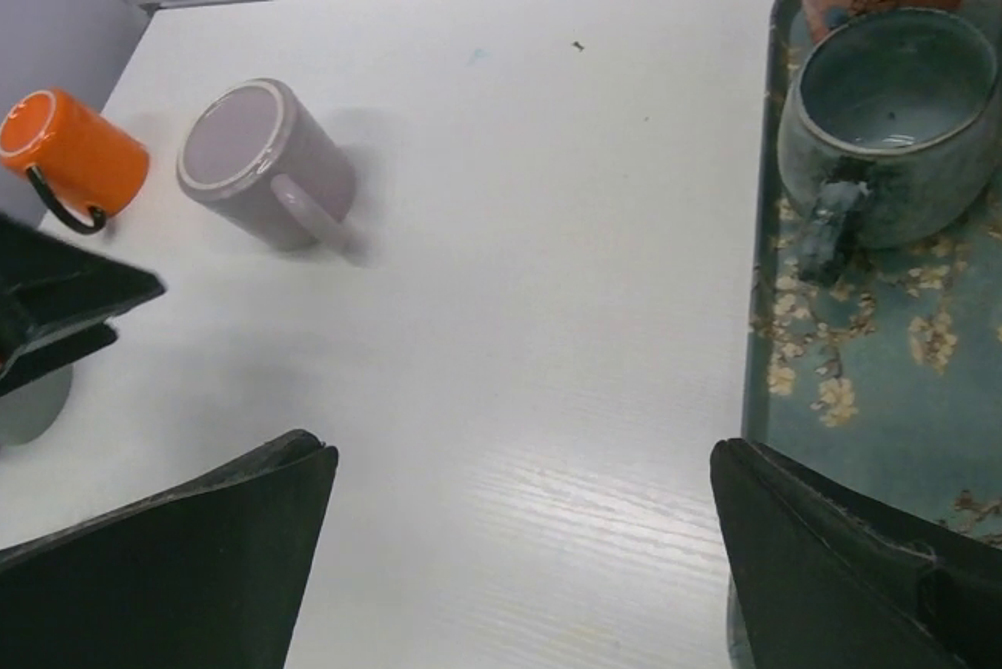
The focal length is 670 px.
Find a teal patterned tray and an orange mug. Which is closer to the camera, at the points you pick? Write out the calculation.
Teal patterned tray: pixel (968, 380), depth ≈ 31.2 cm
Orange mug: pixel (82, 160), depth ≈ 57.2 cm
Comparison: 31.2 < 57.2
Answer: teal patterned tray
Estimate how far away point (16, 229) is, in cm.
30.7
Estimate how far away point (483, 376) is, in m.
0.414
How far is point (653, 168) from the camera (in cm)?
42.3
